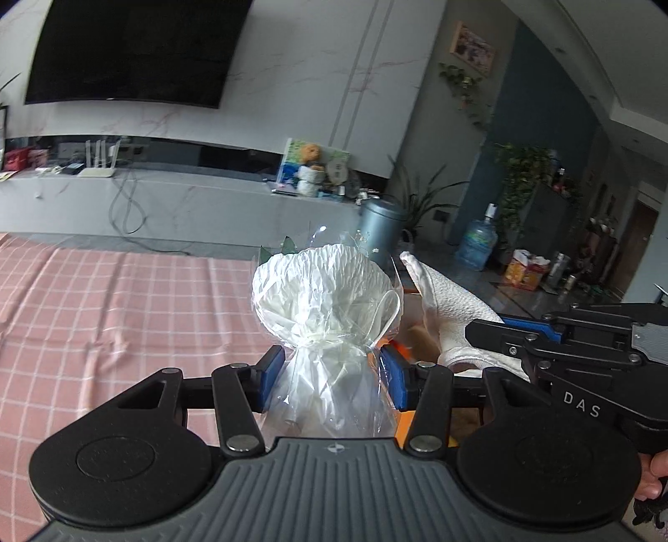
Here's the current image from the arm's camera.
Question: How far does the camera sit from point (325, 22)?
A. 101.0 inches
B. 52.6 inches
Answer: B. 52.6 inches

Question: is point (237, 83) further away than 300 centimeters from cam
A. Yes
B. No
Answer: B. No

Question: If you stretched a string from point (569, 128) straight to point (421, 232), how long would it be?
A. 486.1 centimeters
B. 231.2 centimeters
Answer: B. 231.2 centimeters

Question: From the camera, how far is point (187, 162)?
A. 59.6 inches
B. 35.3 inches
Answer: A. 59.6 inches

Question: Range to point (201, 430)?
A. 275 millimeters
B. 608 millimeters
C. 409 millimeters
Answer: A. 275 millimeters

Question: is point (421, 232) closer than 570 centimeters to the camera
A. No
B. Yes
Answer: B. Yes

